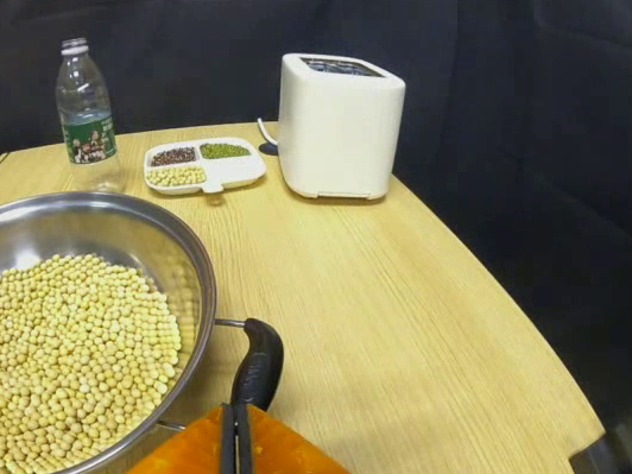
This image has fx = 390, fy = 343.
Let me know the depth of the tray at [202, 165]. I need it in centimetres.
Depth: 45.7 cm.
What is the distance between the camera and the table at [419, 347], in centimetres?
It's about 26.8 cm away.
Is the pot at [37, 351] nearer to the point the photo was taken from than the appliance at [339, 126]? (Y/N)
Y
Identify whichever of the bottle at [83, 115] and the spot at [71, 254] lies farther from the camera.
The bottle at [83, 115], it's more distant.
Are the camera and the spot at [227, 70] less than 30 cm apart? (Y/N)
N
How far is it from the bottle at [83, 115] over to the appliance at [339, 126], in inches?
About 10.6 in.
